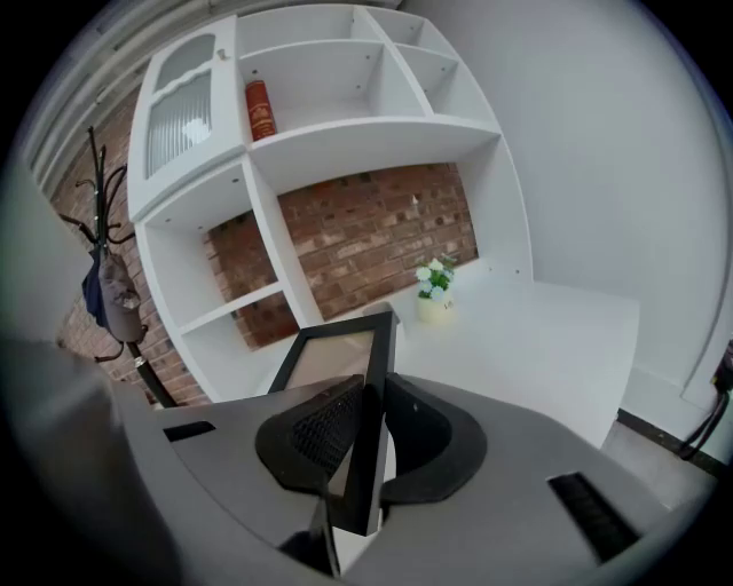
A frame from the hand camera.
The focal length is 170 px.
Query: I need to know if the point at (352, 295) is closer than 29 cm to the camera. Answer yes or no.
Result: No
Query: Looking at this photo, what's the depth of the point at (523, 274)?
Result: 50.3 cm
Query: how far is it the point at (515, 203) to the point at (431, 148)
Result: 32.4 cm
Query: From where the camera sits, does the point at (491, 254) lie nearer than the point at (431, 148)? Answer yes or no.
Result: No
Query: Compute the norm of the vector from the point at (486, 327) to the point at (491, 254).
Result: 39.9 cm
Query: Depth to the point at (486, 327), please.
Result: 37.1 cm
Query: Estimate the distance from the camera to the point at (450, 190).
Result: 65.6 cm
